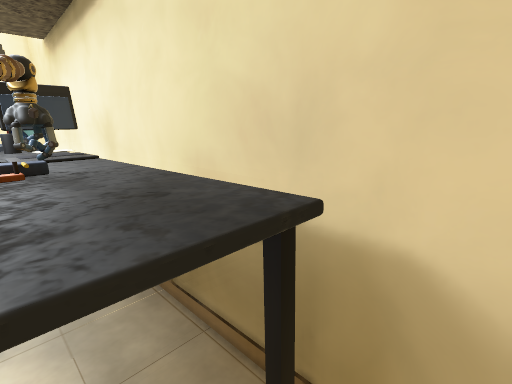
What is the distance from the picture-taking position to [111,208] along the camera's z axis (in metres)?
0.523

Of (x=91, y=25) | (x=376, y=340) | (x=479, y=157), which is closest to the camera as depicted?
(x=479, y=157)

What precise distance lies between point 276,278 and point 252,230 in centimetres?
21.8

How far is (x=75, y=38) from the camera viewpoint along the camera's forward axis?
193.4 cm

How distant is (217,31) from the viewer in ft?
2.980

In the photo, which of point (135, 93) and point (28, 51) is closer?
point (135, 93)

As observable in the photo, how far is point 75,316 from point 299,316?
0.739 metres

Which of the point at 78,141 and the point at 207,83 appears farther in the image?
the point at 78,141

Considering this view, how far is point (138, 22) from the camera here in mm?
1267

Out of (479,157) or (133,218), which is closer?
(133,218)

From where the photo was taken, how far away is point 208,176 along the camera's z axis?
1091mm

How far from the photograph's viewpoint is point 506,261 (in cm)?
49.0

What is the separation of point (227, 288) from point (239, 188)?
624 millimetres

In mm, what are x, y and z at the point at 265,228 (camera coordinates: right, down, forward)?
(15, 57, 437)

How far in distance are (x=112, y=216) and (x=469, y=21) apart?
0.688 meters

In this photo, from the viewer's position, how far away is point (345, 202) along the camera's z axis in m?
0.692

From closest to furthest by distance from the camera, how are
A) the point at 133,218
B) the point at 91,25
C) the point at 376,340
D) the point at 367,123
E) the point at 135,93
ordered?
the point at 133,218 < the point at 367,123 < the point at 376,340 < the point at 135,93 < the point at 91,25

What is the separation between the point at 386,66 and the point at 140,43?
1160mm

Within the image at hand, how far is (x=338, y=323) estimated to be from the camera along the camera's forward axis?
2.535 ft

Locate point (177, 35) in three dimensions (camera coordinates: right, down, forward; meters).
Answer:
(-0.302, -0.602, 1.070)

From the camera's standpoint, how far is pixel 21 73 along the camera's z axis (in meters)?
0.835

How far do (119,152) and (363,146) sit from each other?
1.551m

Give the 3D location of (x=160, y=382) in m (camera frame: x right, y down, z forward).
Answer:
(-0.342, 0.683, 0.996)
